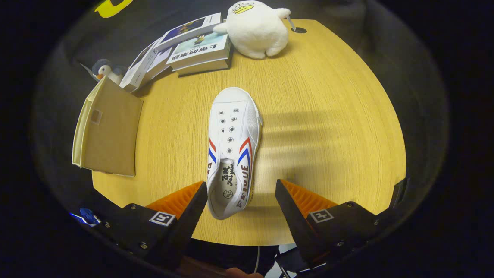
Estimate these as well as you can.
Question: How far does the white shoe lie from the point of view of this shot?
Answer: roughly 0.200 m

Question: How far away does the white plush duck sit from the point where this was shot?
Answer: roughly 0.228 m

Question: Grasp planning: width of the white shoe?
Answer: roughly 0.070 m

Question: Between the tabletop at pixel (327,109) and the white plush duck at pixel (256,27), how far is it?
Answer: roughly 0.245 m

